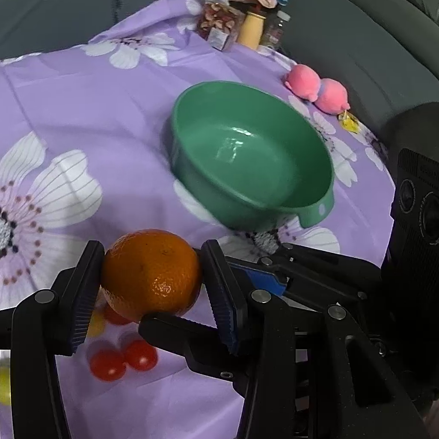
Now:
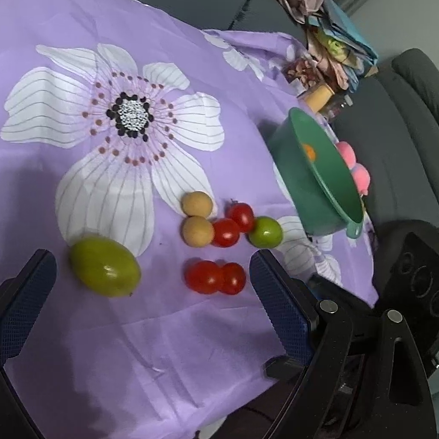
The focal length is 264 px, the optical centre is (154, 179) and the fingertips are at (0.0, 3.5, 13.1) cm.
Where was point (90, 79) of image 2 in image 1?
out of view
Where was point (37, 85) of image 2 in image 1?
out of view
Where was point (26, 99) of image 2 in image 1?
out of view
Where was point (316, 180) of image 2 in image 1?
[224, 191]
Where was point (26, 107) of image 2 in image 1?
out of view
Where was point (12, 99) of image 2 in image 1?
out of view
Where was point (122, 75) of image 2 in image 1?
out of view
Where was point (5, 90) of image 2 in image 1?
out of view
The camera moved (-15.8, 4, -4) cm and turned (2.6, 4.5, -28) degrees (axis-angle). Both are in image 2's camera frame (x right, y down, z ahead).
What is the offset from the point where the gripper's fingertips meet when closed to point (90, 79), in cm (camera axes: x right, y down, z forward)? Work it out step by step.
Same point in image 1: out of view, so can't triangulate
Depth by eye: about 22.3 cm
Right of the camera: about -5.8 cm
Down from the camera: about -9.1 cm
From the fingertips = (right, down, depth) - fingertips = (-5.8, -9.1, 22.3) - (0.0, 3.5, 13.1) = (-5.8, -12.6, 9.2) cm
Between the fingers? no
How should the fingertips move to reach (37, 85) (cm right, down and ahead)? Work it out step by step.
Same point in image 1: out of view, so can't triangulate
Depth by eye: about 18.6 cm
Right of the camera: about -9.3 cm
Down from the camera: about -7.4 cm
From the fingertips = (right, down, depth) - fingertips = (-9.3, -7.4, 18.6) - (0.0, 3.5, 13.1) = (-9.3, -10.9, 5.5) cm
Between the fingers? no
